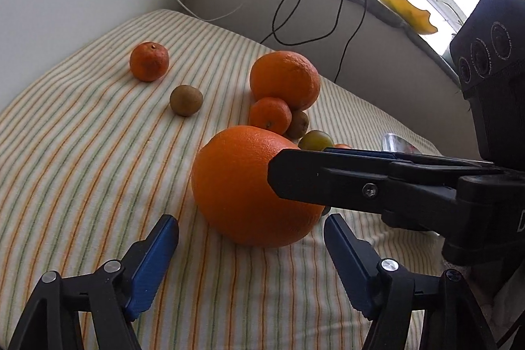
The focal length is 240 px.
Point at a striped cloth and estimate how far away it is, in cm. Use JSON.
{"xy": [75, 171], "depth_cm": 11.7}
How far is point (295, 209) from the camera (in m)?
0.108
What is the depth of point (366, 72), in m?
0.513
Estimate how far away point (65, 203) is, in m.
0.102
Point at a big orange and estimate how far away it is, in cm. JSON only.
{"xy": [234, 196], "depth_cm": 10.7}
